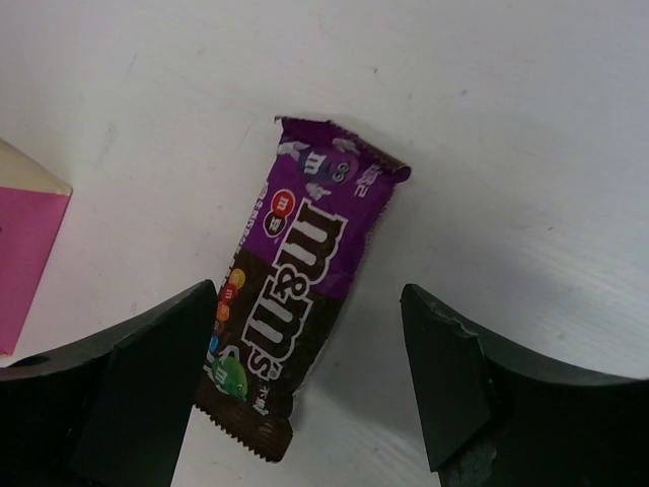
(1) Depth of the spot at column 458, row 240 from the viewer?
Solution: Roughly 14.7 cm.
(2) How far from the camera would you say the spot at column 594, row 36 is?
Solution: Looks like 13.4 cm.
(3) Need depth of the spot at column 35, row 248 from the camera.
Solution: It's 22.1 cm away.
(4) Please compare the spot at column 24, row 403 and the spot at column 536, row 22 and say which is nearer to the camera.
Solution: The nearer one is the spot at column 24, row 403.
(5) Tell me how far into the scene the spot at column 261, row 179 sits, measured from the camera.
Solution: Maybe 17.9 cm.
